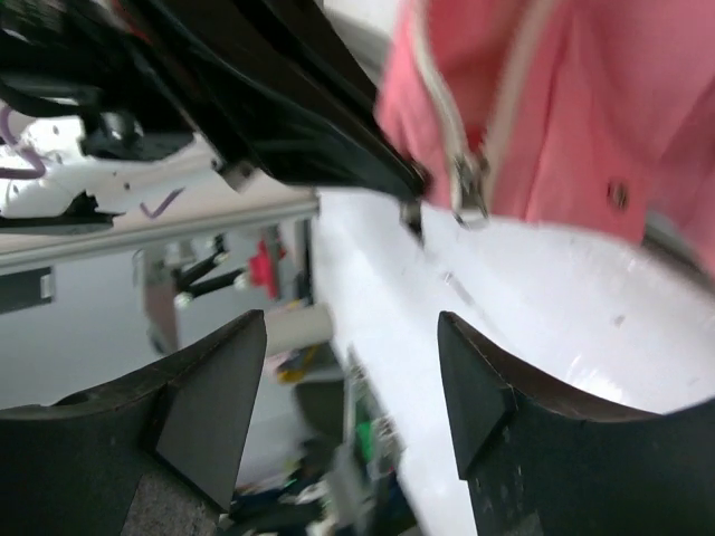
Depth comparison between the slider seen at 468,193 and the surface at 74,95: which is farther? surface at 74,95
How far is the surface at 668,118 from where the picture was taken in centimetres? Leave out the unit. 15.3
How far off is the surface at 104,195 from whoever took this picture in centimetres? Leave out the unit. 43.8
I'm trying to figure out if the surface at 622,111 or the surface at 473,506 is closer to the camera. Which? surface at 473,506
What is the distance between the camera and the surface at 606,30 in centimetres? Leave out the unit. 14.7
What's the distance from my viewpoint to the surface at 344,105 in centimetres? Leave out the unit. 16.8
